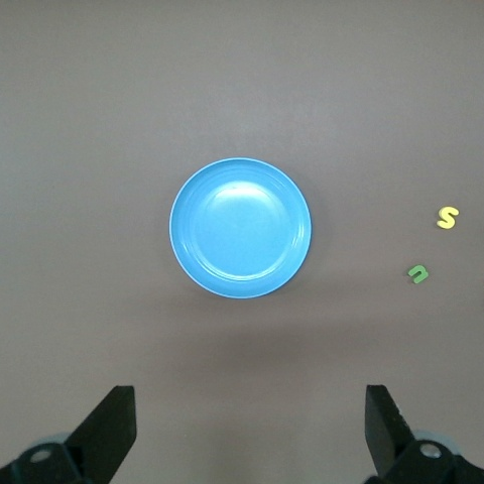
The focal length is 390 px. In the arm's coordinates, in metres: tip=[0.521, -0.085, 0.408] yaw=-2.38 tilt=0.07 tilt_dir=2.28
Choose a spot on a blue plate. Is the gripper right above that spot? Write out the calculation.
Blue plate: at (241, 229)
Going straight down, the gripper lands at: (270, 245)
Gap right in the picture: about -0.041 m
Gap up in the picture: about 0.024 m
Picture right, in the arm's axes = (cos(yaw), sin(yaw)) = (cos(-2.38), sin(-2.38)) = (-0.724, -0.690)
Picture up, in the arm's axes = (-sin(yaw), cos(yaw)) = (0.690, -0.724)
Move = gap right * picture right + gap up * picture up = -0.041 * (-0.724, -0.690) + 0.024 * (0.690, -0.724) = (0.046, 0.011) m
Goal = tip + move = (0.521, -0.085) + (0.046, 0.011) = (0.567, -0.074) m
Length of the move = sqrt(0.046^2 + 0.011^2) = 0.047 m
Lined up (within 0.02 m)? 0.047 >= 0.02, so no
